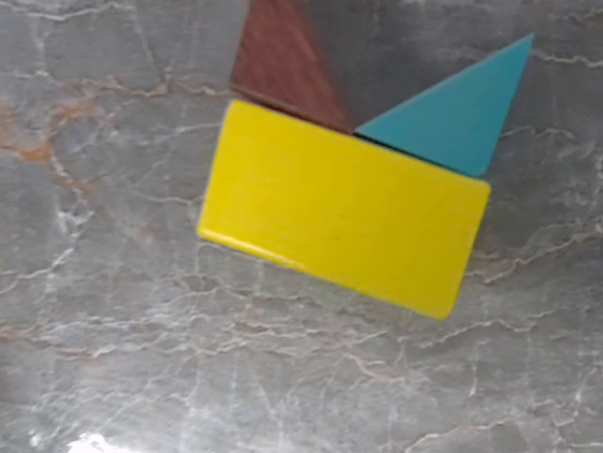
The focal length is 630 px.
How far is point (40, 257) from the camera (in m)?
0.180
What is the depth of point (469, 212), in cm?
13.5
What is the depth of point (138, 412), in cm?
18.3
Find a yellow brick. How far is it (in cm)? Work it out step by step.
Position in the image: (317, 201)
Edges: (213, 165), (469, 252)
Size in the image = sqrt((469 - 213)^2 + (252 - 165)^2) = 270 px
Actual size ≈ 5.9 cm
Distance = focal length * actual size / size in the image = 630 * 5.9 / 270 = 13.8 cm
